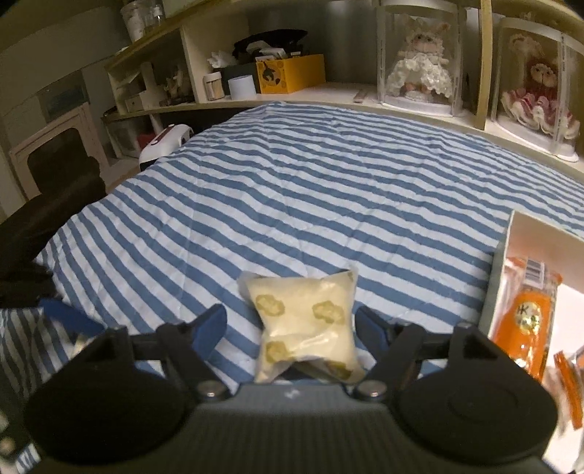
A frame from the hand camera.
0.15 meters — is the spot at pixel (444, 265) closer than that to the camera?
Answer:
no
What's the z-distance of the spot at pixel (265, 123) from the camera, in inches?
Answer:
16.5 inches
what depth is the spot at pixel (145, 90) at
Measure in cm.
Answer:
85.6 centimeters
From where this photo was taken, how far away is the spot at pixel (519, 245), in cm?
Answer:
16.8 centimeters
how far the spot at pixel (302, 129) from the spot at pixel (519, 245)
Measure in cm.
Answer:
32.4 centimeters
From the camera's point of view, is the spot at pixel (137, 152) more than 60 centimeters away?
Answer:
yes
